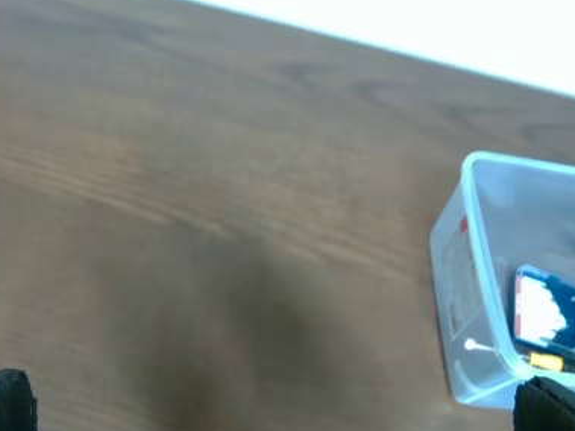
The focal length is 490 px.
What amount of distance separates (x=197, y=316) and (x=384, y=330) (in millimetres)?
149

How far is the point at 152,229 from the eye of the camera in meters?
0.413

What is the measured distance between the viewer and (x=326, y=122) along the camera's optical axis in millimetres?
533

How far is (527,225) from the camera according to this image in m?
0.445

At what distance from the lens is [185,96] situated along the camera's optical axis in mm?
518

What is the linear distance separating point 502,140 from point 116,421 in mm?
489

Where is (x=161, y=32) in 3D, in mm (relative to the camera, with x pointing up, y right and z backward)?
(214, -147, -575)

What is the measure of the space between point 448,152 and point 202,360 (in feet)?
1.133

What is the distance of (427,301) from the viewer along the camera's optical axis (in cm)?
42.1

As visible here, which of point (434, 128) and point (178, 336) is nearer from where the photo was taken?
point (178, 336)

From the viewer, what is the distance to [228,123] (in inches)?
19.90

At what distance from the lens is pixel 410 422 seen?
0.356m

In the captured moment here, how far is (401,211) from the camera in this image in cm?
47.6

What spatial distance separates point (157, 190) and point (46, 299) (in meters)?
0.132

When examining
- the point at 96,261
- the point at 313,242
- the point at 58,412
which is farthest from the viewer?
the point at 313,242

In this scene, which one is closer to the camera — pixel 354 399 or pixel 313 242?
pixel 354 399

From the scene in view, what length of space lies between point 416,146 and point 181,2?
1.125 feet

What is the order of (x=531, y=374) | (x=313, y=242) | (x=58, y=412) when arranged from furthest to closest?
(x=313, y=242) → (x=58, y=412) → (x=531, y=374)

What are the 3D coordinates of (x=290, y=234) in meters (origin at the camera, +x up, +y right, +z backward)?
(-0.017, 0.002, -0.437)

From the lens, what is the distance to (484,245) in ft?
1.115

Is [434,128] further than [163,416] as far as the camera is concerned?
Yes

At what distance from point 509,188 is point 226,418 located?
0.287 metres

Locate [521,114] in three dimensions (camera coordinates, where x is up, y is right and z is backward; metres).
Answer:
(0.122, 0.283, -0.604)
